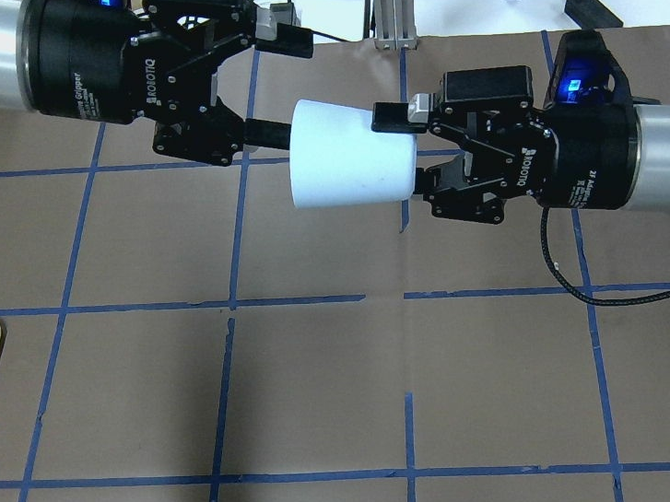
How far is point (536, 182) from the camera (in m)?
0.47
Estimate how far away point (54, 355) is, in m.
0.87
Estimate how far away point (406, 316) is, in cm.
86.9
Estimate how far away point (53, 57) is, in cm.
39.2
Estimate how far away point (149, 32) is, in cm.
40.4
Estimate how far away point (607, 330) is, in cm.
84.7
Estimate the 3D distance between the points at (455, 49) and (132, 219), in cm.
58.0
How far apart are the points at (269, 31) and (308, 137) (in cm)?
6.9
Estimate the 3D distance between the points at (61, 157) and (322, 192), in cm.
76.2
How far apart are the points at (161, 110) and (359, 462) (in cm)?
49.0
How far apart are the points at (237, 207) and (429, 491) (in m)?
0.50
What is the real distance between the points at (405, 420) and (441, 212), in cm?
37.1
